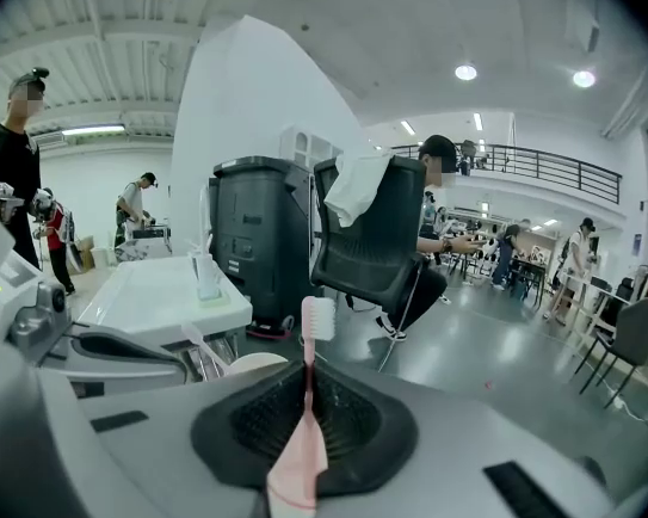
Prompt: is the point at x=172, y=215 nearer to camera compared to the point at x=372, y=111
Response: Yes

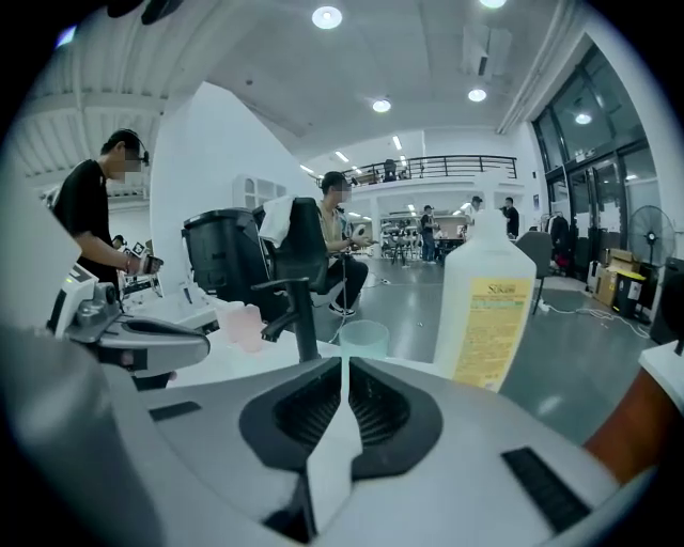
Prompt: is the point at x=327, y=417 nearer to camera compared to the point at x=471, y=272
Response: Yes

